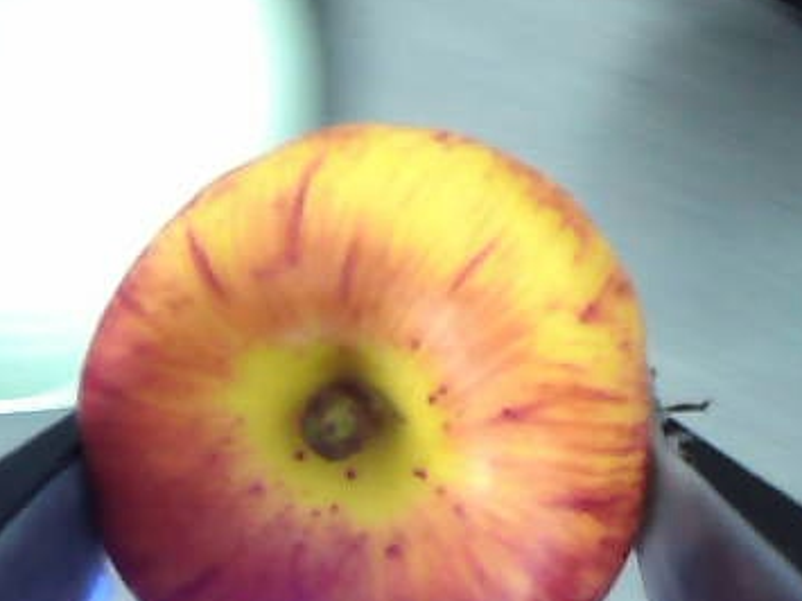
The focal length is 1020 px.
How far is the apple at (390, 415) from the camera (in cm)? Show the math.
Actual span ≈ 6.3 cm
Endpoints: (85, 436), (648, 399)
Apparent span = √((648 − 85)² + (436 − 399)²) = 564 px
Distance = focal length × actual span ÷ apparent span = 1020 × 6.3 ÷ 564 = 11.4 cm
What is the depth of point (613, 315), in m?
0.111
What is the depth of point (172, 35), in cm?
30.4
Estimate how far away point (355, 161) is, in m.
0.115
